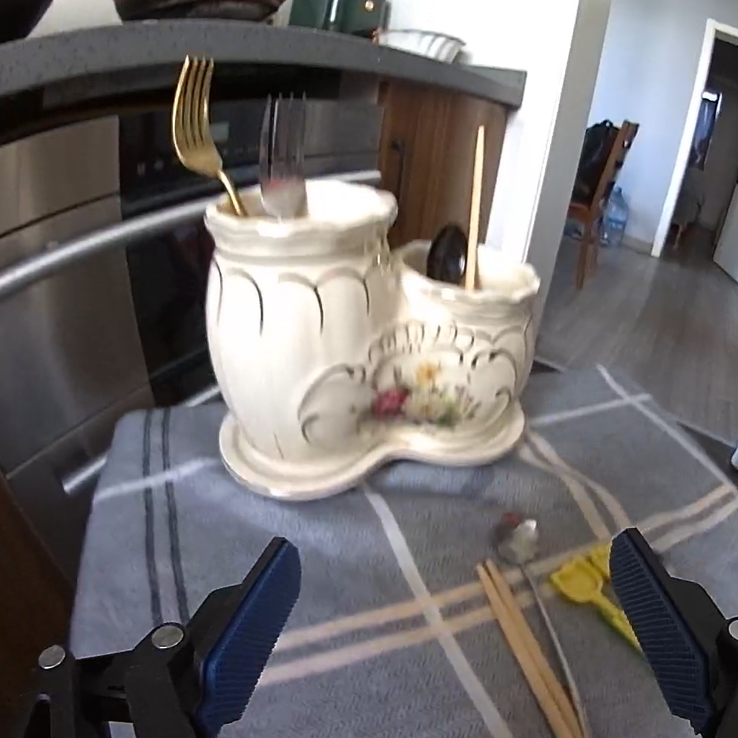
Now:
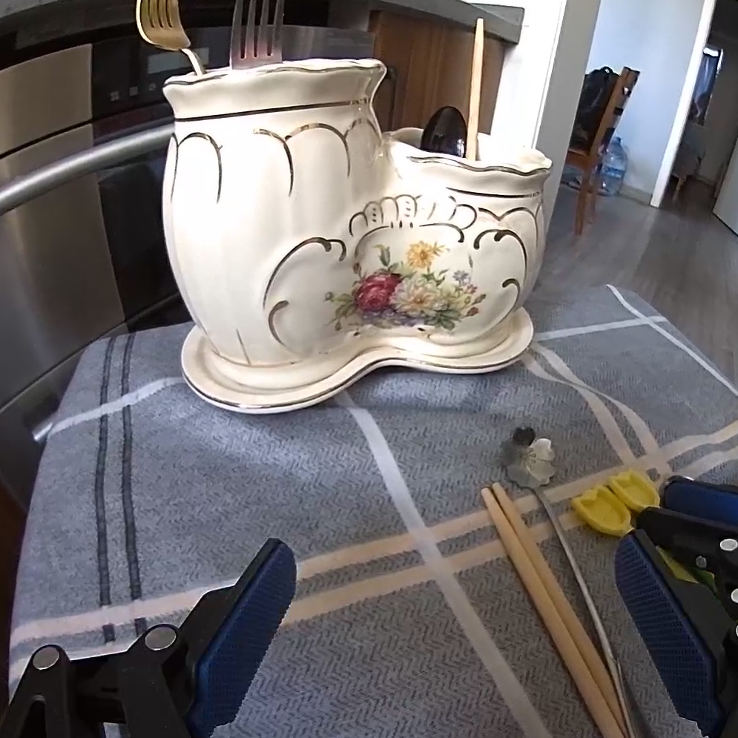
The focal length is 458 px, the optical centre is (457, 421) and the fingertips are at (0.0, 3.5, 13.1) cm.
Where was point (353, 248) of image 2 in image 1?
[372, 371]
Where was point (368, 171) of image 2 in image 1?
[383, 304]
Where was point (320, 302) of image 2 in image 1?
[344, 413]
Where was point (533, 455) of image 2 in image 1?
[519, 535]
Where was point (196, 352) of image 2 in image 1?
[232, 439]
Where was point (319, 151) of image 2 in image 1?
[344, 296]
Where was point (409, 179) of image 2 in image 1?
[417, 305]
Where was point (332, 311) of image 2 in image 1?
[354, 420]
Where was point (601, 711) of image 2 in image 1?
out of view
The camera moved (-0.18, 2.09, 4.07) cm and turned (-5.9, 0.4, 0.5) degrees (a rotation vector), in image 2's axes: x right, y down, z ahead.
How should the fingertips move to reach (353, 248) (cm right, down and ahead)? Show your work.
Same point in image 1: (372, 371)
Lens distortion: too large to triangulate
Estimated depth ≈ 15.3 cm
Right of the camera ≈ -3.7 cm
Down from the camera ≈ -6.2 cm
From the fingertips = (right, down, depth) - fingertips = (-3.7, -6.2, 15.3) - (0.0, 3.5, 13.1) = (-3.7, -9.7, 2.2) cm
Is that point where the fingertips would close? no
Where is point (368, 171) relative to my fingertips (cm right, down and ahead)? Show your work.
Same point in image 1: (383, 304)
Lens distortion: too large to triangulate
Estimated depth ≈ 14.5 cm
Right of the camera ≈ -3.2 cm
Down from the camera ≈ -9.0 cm
From the fingertips = (right, down, depth) - fingertips = (-3.2, -9.0, 14.5) - (0.0, 3.5, 13.1) = (-3.2, -12.5, 1.4) cm
Is that point where the fingertips would close? no
